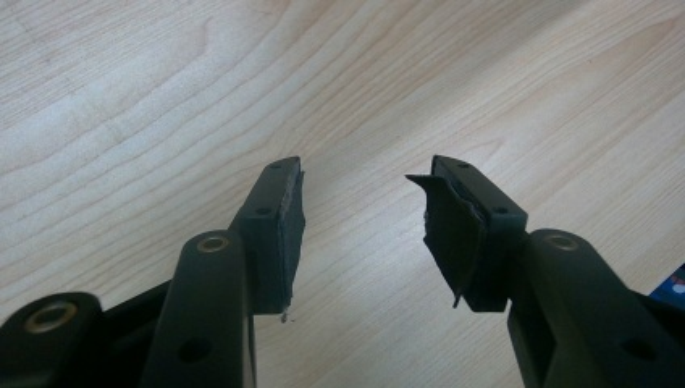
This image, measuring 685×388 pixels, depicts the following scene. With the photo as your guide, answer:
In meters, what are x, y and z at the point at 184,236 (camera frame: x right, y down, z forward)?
(-0.075, 0.020, 0.165)

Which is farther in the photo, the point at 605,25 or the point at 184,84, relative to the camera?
the point at 605,25

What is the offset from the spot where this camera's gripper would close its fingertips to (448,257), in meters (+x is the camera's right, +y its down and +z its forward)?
(0.025, 0.022, -0.010)

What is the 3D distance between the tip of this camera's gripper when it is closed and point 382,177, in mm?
76

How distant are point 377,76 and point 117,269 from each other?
157 mm

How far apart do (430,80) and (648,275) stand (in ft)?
0.568

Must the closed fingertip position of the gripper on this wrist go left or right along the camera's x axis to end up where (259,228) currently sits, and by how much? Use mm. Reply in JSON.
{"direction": "left", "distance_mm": 24}

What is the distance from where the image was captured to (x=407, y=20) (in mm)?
188

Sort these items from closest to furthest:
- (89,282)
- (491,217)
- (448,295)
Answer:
(491,217) → (89,282) → (448,295)

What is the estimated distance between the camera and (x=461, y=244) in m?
0.090

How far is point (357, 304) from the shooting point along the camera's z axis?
6.96 inches

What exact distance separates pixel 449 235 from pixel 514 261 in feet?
0.062

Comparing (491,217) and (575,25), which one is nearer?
(491,217)

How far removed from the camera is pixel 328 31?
0.181 metres

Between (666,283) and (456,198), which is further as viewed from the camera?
(666,283)

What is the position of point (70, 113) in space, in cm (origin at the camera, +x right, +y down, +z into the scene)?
(-12.5, -3.7, 16.0)

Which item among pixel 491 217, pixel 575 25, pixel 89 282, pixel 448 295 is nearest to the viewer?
pixel 491 217

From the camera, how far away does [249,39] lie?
0.572 feet

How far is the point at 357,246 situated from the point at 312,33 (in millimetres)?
112

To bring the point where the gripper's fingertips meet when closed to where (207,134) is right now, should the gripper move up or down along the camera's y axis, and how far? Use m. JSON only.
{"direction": "up", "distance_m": 0.024}

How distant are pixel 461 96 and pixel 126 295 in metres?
0.194

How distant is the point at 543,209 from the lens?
196 mm

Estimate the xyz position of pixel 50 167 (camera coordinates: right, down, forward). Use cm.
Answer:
(-13.2, -1.2, 15.7)

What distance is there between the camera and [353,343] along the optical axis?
0.576 ft

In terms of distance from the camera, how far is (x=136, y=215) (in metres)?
0.162

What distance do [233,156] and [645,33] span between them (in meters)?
0.253

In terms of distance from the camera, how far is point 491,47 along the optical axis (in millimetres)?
195
